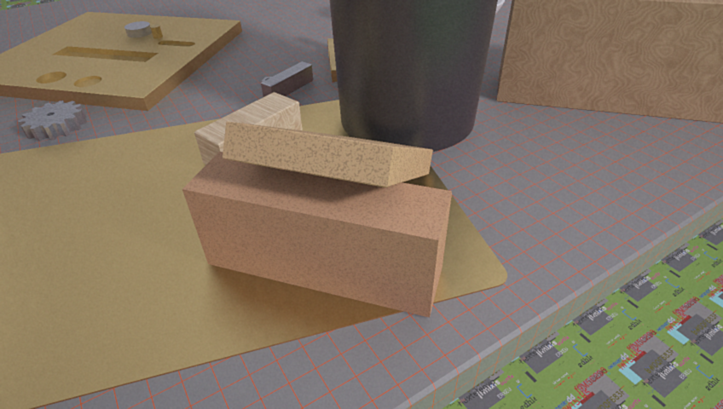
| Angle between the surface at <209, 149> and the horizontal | 90 deg |
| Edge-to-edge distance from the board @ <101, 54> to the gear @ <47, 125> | 14 mm |
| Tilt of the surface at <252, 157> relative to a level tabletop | 57 deg |
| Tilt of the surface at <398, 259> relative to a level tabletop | 90 deg |
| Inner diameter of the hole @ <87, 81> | 23 mm |
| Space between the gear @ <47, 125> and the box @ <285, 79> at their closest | 147 mm |
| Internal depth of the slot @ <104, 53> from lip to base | 6 mm |
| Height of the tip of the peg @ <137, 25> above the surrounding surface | 9 mm |
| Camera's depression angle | 40 deg |
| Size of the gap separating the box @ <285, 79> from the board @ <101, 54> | 91 mm |
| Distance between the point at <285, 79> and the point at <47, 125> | 190 mm |
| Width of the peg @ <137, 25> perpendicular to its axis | 26 mm |
